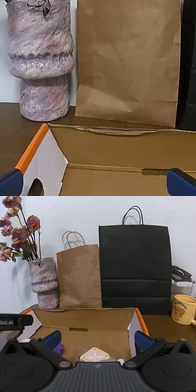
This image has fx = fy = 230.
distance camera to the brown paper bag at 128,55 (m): 0.418
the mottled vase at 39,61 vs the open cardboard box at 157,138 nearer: open cardboard box
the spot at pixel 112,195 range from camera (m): 0.260
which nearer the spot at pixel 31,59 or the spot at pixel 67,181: spot at pixel 67,181
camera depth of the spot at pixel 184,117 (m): 0.397
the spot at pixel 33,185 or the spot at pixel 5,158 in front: spot at pixel 33,185
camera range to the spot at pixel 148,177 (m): 0.291
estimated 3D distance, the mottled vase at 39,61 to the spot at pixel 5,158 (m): 0.176
